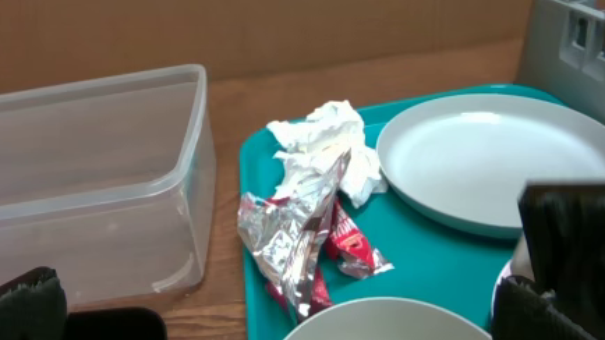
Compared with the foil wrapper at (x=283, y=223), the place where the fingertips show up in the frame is lower.
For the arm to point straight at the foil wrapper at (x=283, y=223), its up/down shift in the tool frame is 11 centimeters down.
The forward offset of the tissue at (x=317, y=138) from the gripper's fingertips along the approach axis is 26 centimeters.
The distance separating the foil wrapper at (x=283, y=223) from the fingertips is 20 centimeters.
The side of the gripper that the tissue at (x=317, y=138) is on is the right.
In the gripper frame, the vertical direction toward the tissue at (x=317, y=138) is down.
